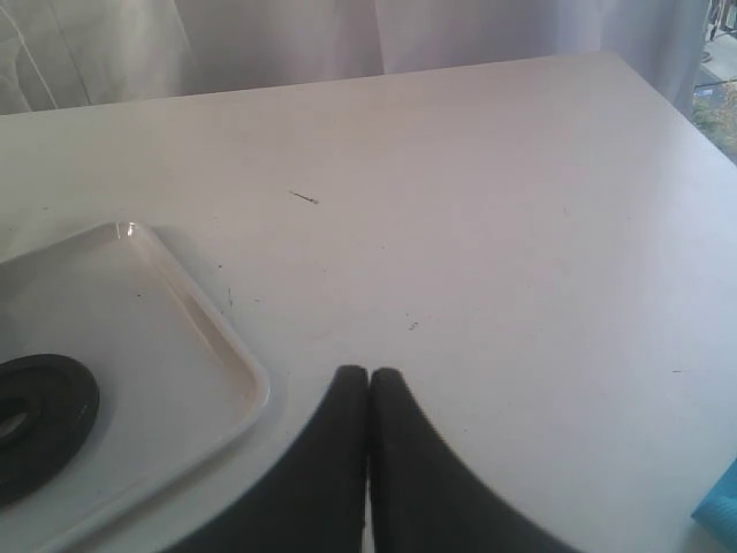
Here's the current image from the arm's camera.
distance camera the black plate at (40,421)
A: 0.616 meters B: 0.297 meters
B
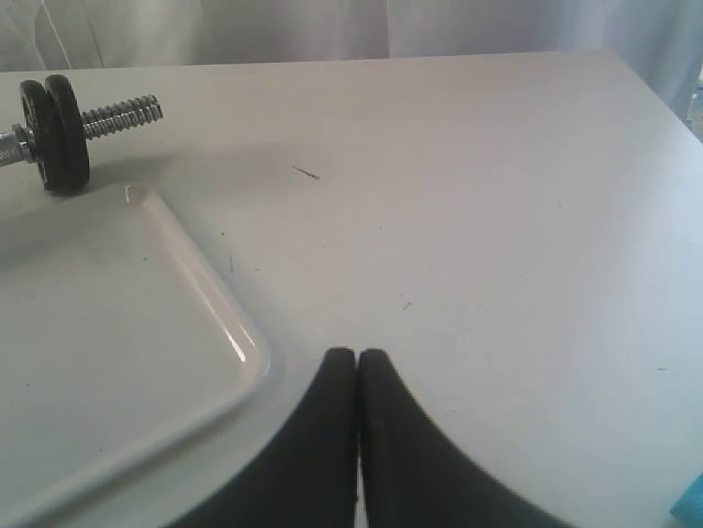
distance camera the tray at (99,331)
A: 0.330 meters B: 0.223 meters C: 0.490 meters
A
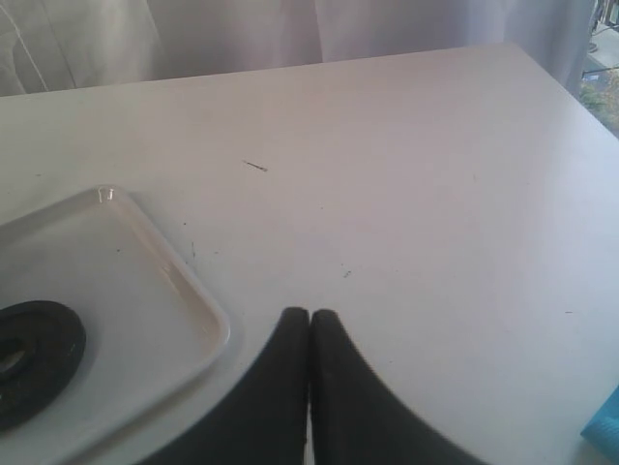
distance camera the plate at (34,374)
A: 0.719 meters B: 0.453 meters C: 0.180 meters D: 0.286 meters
D
